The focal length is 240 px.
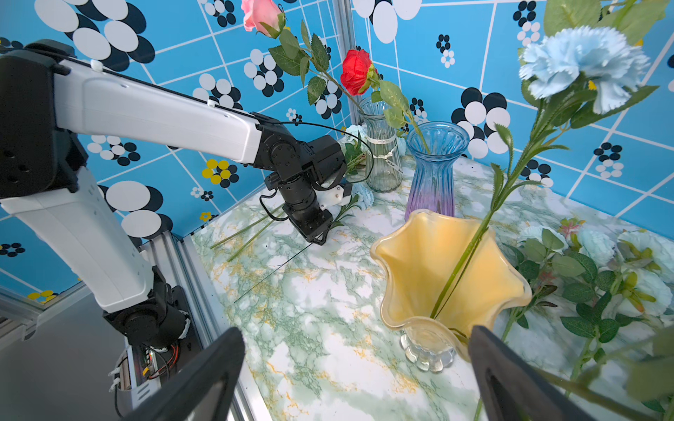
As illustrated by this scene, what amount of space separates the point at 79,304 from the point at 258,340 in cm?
45.7

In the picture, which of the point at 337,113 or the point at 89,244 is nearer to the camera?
the point at 89,244

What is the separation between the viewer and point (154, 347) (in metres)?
0.422

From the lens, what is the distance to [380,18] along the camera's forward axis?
65.6 cm

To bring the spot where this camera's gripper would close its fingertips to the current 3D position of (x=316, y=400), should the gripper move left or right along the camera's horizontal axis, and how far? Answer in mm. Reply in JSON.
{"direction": "left", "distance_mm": 52}

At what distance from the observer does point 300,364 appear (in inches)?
15.53

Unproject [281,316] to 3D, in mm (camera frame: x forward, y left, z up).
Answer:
(452, 132, -200)

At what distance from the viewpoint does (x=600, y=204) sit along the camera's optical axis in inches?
19.73

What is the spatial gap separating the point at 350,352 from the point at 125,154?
2.037 feet

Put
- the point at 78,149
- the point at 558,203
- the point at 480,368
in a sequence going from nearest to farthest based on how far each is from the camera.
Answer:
the point at 480,368
the point at 78,149
the point at 558,203

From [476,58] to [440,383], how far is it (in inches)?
23.85

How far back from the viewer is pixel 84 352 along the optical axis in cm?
45.7

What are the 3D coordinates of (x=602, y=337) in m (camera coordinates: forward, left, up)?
(0.329, -0.354, -0.173)

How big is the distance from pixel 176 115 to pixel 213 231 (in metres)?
0.421

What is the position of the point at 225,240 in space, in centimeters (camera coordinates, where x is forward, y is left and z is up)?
(59.8, 31.8, -8.1)

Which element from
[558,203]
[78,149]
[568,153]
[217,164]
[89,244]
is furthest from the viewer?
[217,164]

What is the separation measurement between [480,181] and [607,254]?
28.2 centimetres

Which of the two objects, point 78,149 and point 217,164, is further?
point 217,164

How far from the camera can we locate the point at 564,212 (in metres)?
0.526

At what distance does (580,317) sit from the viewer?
37.0 cm

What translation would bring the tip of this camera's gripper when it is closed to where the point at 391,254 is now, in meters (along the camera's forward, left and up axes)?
(0.180, -0.049, -0.002)

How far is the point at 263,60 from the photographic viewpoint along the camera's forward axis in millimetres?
641

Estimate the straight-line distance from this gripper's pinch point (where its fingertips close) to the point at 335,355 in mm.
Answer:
355

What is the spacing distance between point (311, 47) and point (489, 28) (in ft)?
1.216

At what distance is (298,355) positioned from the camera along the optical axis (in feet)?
1.323

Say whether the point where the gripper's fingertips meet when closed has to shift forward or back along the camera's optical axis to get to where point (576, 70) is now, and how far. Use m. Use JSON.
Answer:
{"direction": "forward", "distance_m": 0.063}

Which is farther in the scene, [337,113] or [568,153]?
[337,113]
